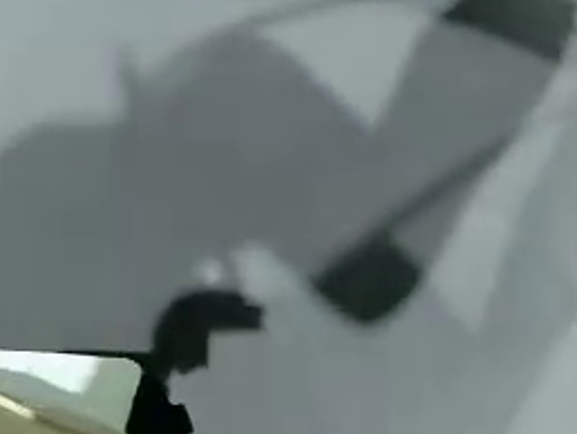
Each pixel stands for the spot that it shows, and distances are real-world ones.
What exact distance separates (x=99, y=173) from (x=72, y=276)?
5.9cm

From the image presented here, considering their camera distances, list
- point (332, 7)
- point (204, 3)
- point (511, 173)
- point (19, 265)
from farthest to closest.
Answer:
point (511, 173) → point (332, 7) → point (204, 3) → point (19, 265)

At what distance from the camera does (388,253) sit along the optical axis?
29.0 cm

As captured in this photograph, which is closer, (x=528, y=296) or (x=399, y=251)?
(x=399, y=251)

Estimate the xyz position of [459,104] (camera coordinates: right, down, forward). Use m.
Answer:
(0.124, -0.087, 0.324)

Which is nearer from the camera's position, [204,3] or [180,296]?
[180,296]

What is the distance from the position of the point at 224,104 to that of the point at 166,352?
0.146 metres

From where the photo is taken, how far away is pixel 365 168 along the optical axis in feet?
0.961

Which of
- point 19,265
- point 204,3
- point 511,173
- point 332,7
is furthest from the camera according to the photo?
point 511,173

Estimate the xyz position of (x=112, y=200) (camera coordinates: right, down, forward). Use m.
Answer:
(-0.094, -0.012, 0.247)

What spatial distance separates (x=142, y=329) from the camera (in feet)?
0.793

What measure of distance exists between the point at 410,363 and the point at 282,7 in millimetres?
244

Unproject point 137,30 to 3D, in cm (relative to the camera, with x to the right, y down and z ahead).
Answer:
(-8.6, -11.8, 26.5)

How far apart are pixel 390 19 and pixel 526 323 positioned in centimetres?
24.0

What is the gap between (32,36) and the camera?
0.246 m

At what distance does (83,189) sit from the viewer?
24.3cm

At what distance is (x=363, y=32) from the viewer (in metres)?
0.309

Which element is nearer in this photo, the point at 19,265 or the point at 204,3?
the point at 19,265

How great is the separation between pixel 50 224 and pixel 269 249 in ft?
0.404

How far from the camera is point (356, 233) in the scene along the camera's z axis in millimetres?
285

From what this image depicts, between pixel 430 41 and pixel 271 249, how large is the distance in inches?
7.85

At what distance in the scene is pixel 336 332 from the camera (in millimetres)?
274

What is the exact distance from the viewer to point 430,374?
290 millimetres
